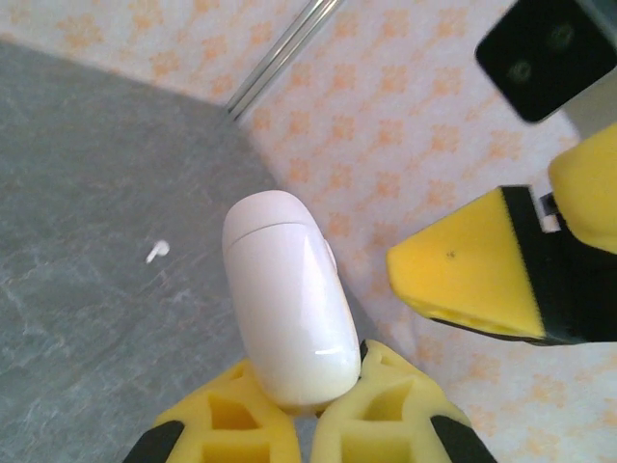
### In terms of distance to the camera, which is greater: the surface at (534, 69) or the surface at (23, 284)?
My answer is the surface at (23, 284).

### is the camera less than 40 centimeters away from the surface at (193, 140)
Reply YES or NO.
NO

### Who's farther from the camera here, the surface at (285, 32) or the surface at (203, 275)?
Looks like the surface at (285, 32).

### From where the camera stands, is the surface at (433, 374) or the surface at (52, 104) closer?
That's the surface at (52, 104).

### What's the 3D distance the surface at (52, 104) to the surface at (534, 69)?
approx 48.6 centimeters

